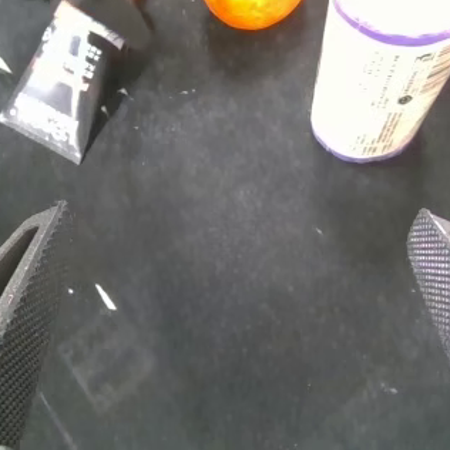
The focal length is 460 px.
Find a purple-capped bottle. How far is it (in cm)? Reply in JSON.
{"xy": [400, 26], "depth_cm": 17.8}
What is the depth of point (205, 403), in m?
0.258
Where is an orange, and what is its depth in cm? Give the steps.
Pixel: (261, 12)
Edge pixels: (208, 7), (295, 7)
Span in pixels = 295 - 208 = 87 px
Real span ≈ 5.6 cm
Distance from the camera = focal length × real span / span in pixels = 460 × 5.6 / 87 = 29.6 cm
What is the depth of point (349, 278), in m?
0.265
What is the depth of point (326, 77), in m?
0.235
